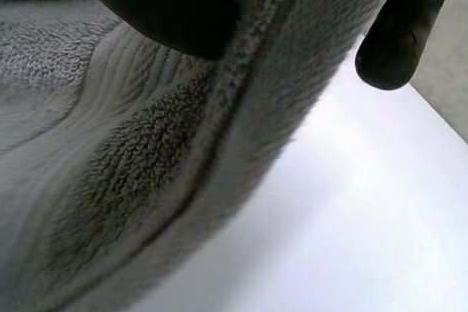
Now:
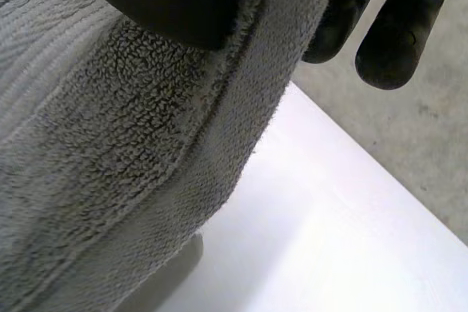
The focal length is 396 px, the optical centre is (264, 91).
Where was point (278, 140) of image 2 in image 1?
[391, 138]
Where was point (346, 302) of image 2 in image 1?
[460, 308]
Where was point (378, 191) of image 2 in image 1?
out of view
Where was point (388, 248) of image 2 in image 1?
out of view
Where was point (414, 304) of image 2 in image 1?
out of view
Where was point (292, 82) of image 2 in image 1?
hidden
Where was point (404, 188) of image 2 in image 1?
out of view
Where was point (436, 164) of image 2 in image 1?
out of view
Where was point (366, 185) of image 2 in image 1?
out of view
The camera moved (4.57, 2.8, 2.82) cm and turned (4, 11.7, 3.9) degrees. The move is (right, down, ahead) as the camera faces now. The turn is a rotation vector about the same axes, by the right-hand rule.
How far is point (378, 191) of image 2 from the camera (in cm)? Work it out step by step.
Match in image 1: out of view, so can't triangulate
Depth by eye ≈ 53.3 cm
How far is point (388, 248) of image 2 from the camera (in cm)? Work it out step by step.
Match in image 1: out of view, so can't triangulate
Depth by eye ≈ 43.9 cm
